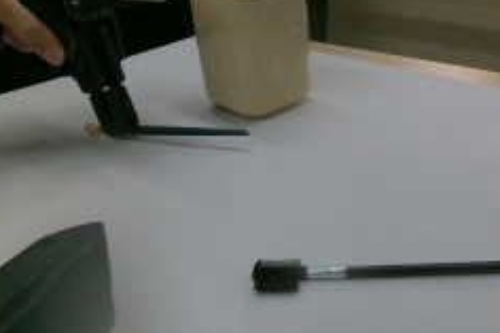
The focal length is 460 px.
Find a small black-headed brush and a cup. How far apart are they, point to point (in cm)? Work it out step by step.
Small black-headed brush: pixel (278, 276), depth ≈ 24.1 cm
Cup: pixel (251, 9), depth ≈ 36.6 cm
Difference in the image plane ≈ 19.6 cm
Depth difference = 36.6 - 24.1 = 12.5 cm
Total distance = √(difference in the image plane² + depth difference²) = √(19.6² + 12.5²) = 23.2 cm
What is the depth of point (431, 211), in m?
0.285
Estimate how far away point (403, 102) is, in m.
0.430
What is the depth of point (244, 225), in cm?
28.8
